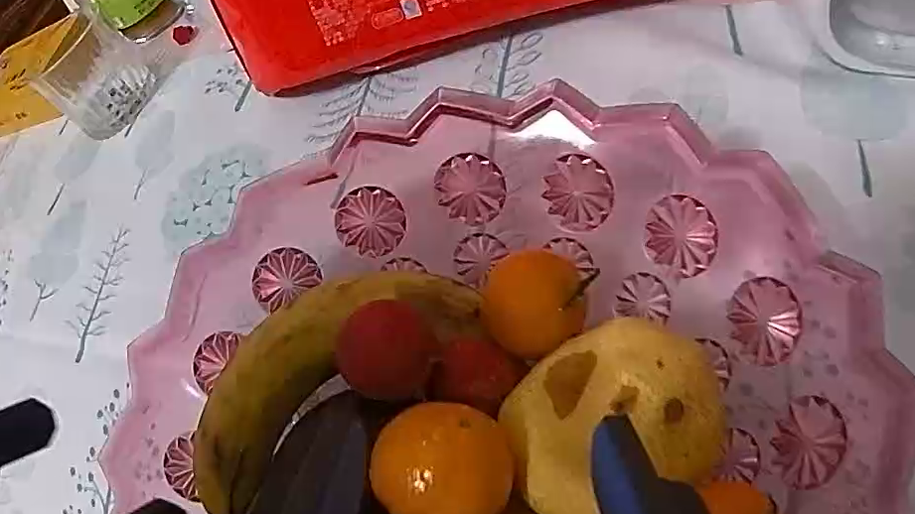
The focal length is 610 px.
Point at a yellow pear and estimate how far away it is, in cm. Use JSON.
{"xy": [635, 393], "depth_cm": 15.7}
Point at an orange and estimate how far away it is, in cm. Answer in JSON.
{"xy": [441, 467], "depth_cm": 16.0}
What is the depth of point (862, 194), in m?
0.236
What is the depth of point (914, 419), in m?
0.133
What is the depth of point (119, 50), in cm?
39.3
